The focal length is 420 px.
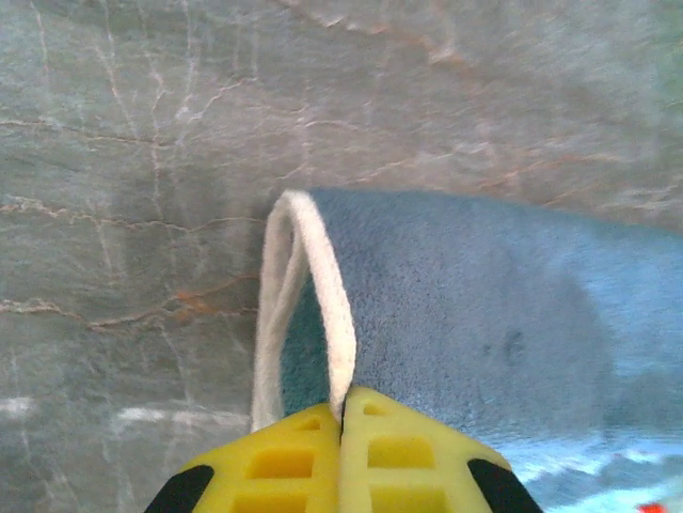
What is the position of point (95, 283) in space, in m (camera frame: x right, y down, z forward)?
(-0.069, 0.007, 0.119)

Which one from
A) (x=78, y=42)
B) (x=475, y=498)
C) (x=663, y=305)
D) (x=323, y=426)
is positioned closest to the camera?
(x=475, y=498)

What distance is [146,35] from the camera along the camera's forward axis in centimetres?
11.7

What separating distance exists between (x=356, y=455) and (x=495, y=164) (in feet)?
0.441

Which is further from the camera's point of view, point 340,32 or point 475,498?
point 340,32

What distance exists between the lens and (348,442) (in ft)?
0.218

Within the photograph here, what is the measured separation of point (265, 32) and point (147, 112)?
4.3 centimetres

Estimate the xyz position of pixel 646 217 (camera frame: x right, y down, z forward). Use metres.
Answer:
(0.147, -0.019, 0.198)

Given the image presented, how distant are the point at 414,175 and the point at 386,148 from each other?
1.5cm

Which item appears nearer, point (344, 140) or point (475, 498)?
point (475, 498)

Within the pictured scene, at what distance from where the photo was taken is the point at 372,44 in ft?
0.461

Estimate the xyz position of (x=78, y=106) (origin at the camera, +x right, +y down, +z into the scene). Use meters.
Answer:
(-0.070, -0.041, 0.113)

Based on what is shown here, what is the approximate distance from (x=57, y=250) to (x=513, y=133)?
163mm

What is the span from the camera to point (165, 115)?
0.121m

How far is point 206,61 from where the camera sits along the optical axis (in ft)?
0.404

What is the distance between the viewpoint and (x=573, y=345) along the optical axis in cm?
15.9

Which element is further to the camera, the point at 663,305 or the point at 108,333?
the point at 663,305

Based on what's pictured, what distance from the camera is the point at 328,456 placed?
6.6 centimetres

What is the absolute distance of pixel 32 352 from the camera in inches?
4.54

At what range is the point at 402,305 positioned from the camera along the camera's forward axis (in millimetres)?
132

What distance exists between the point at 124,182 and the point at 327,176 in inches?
2.41

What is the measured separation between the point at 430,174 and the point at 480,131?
0.028 m

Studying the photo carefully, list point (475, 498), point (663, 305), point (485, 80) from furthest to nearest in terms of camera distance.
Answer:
point (663, 305), point (485, 80), point (475, 498)
